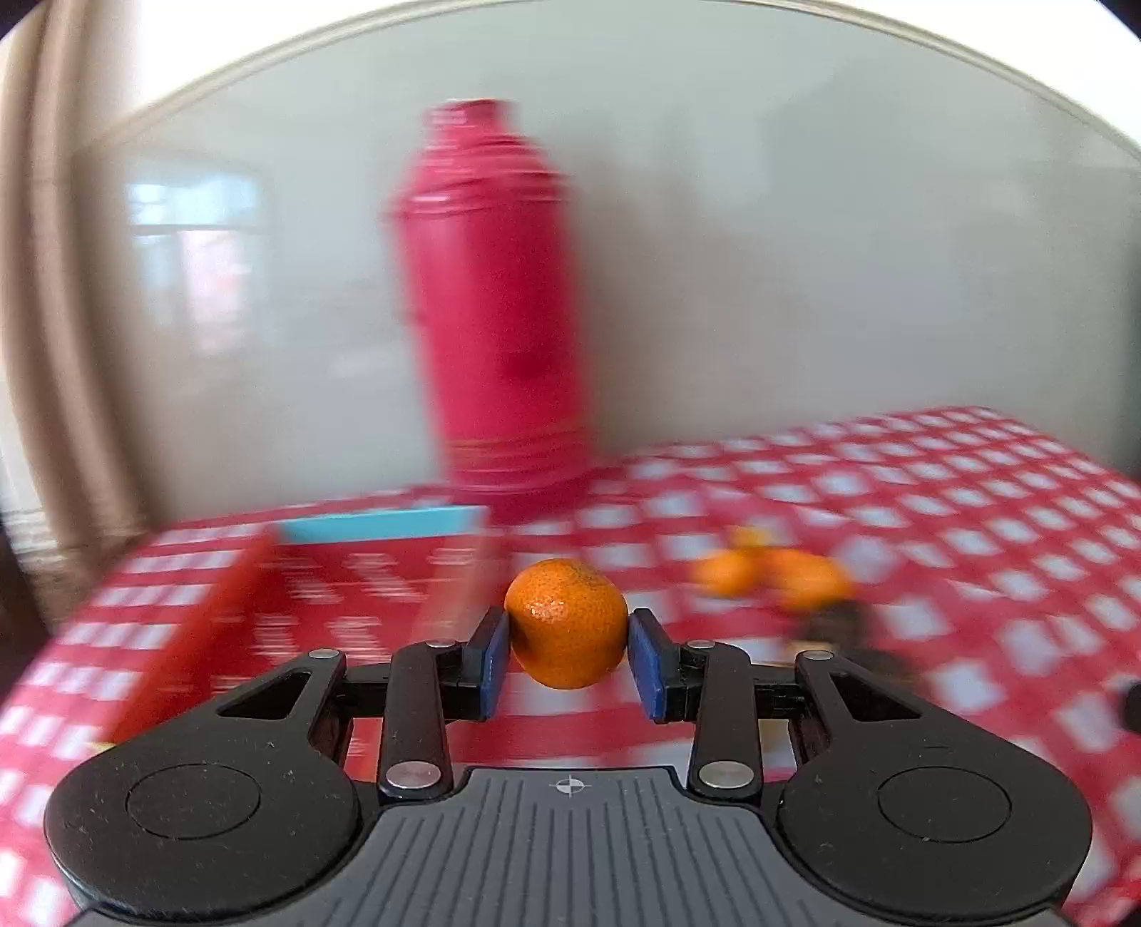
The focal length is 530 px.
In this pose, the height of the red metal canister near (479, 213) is 13.7 in.
